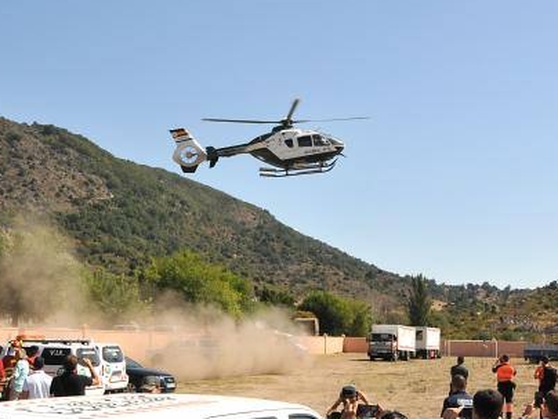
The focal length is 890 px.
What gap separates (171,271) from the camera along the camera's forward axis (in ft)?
241

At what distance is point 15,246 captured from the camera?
64883mm

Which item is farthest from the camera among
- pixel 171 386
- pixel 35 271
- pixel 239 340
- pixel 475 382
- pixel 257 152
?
pixel 35 271

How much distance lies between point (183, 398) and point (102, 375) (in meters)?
18.7

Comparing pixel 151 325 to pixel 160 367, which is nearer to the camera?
pixel 160 367

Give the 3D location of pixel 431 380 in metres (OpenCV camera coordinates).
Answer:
(6.84, 7.69, 39.96)

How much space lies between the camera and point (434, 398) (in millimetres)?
29353

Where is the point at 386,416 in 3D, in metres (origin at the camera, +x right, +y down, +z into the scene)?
(0.60, 1.16, 4.96)

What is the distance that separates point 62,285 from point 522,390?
39669 millimetres

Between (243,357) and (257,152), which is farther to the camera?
(243,357)

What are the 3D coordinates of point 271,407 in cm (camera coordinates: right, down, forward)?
(-5, 130, 584)

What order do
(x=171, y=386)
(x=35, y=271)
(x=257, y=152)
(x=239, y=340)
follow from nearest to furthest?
(x=171, y=386) → (x=257, y=152) → (x=239, y=340) → (x=35, y=271)

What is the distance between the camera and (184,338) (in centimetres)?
4688

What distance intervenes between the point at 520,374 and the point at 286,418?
42.4 m

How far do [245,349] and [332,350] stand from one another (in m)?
30.1

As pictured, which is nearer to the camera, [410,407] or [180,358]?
[410,407]

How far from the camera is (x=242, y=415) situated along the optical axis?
535cm

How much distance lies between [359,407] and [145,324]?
203 feet

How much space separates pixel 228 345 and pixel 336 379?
20.9ft

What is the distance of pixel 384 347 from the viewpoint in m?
63.2

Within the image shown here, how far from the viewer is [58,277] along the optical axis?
64.6m

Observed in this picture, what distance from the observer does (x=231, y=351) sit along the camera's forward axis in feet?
147

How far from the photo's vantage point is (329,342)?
2967 inches
